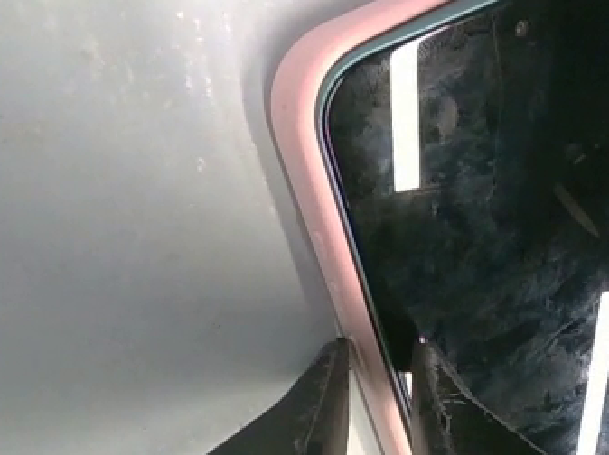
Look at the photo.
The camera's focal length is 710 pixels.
The forward offset of the soft pink phone case @ (x=324, y=46) from the gripper's fingertips along the gripper's pointing direction is 0.022 m.
